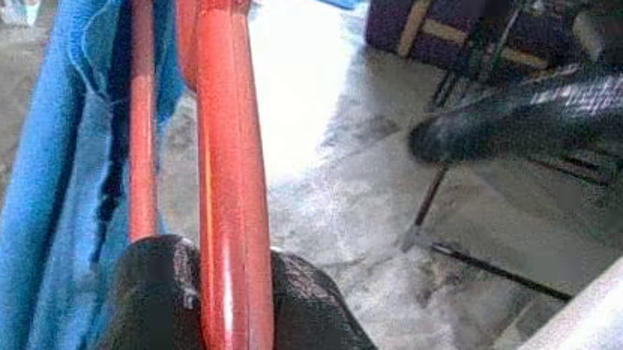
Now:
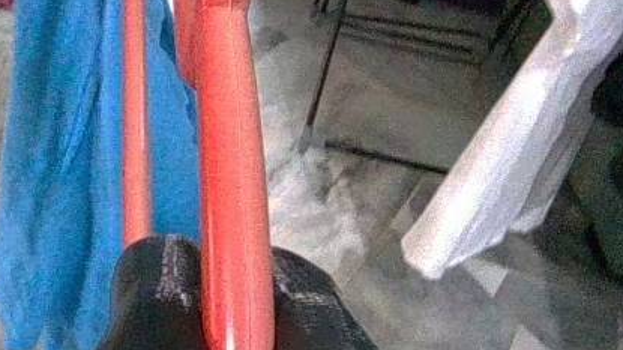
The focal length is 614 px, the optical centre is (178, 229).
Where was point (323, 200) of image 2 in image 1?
[424, 305]
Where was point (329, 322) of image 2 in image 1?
on the gripper
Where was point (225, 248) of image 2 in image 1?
moved
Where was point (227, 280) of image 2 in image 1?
moved
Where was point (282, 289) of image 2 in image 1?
on the gripper
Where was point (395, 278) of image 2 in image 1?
out of view
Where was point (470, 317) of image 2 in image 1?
out of view
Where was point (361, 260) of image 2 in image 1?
out of view
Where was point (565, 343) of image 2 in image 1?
out of view
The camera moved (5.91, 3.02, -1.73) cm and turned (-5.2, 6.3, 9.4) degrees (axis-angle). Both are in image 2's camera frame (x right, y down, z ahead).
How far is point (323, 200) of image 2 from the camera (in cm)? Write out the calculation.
Match in image 1: (424, 305)
Lens distortion: small
With the camera's turn undone = (424, 305) rotated by (5.2, -6.3, -9.4) degrees = (352, 213)
Shift in x = 352 - 323 = 29 px
Pixels from centre = 352 - 178 = 174 px
Depth = (focal length · move right - pixels from centre · move ahead) / shift = (614 · 5.91 - 174 · (-1.73)) / 29 = (3628.74 - (-301.02)) / 29 = 3929.76 / 29 = 135.5 cm
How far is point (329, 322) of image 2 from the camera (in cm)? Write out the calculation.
Match in image 1: it moves with the camera, so can't triangulate
Depth ≈ 7.0 cm
